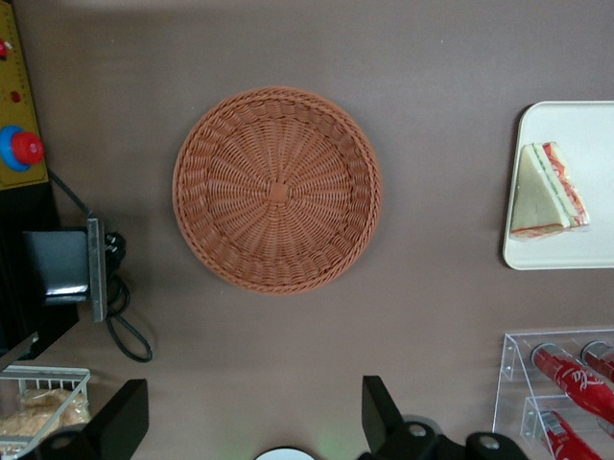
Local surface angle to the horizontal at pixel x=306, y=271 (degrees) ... 52 deg
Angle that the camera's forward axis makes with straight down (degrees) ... 14 deg
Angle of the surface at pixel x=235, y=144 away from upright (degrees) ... 81 deg
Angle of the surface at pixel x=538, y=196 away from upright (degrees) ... 4 deg
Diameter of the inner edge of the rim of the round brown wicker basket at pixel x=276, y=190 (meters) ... 0.27 meters
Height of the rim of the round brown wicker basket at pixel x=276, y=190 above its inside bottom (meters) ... 0.05 meters
